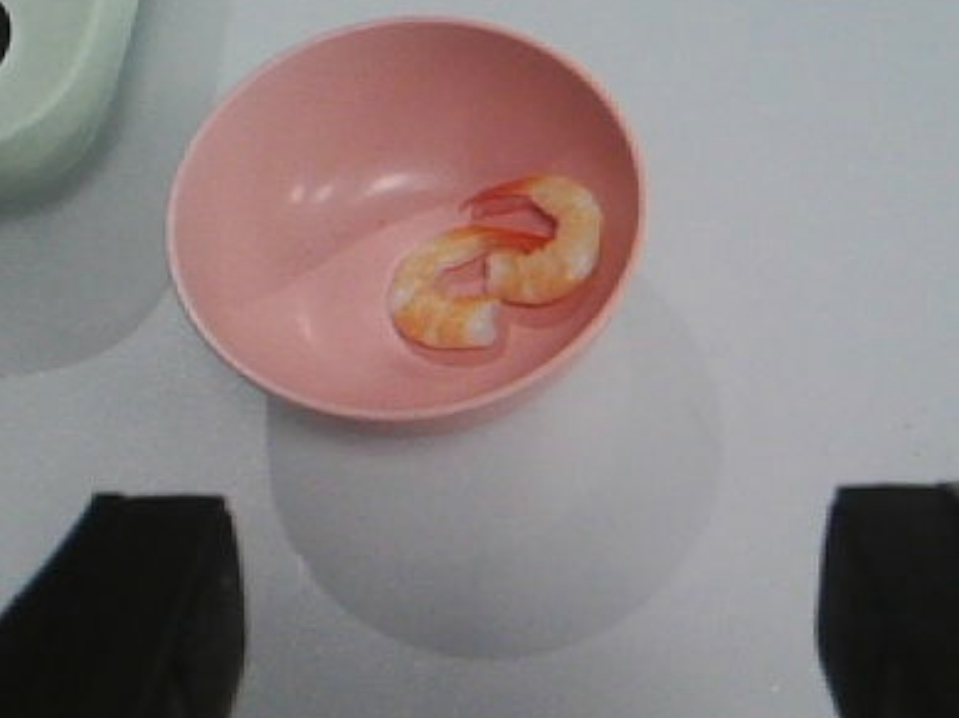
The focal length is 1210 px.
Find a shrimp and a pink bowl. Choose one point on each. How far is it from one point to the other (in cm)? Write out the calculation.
Shrimp: pixel (521, 277), depth ≈ 36.6 cm
Pink bowl: pixel (346, 154), depth ≈ 38.5 cm
Difference across the image ≈ 6.7 cm
Depth difference = 38.5 - 36.6 = 1.9 cm
Straight-line distance = sqrt(difference across the image^2 + depth difference^2) = sqrt(6.7^2 + 1.9^2) = 7.0 cm
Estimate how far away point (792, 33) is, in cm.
43.9
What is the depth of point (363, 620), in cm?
33.7
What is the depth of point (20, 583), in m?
0.347
